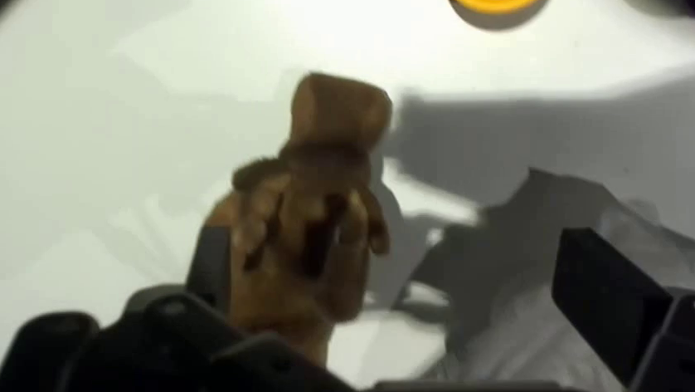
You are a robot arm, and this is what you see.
[INFO] the surface at (x=422, y=124) → the surface at (x=334, y=110) length: 0.06 m
[INFO] dist the surface at (x=217, y=157) to the surface at (x=511, y=147): 0.16 m
[INFO] the surface at (x=217, y=157) z distance from camera: 0.35 m
[INFO] d(the surface at (x=475, y=73), the surface at (x=305, y=36)): 0.09 m
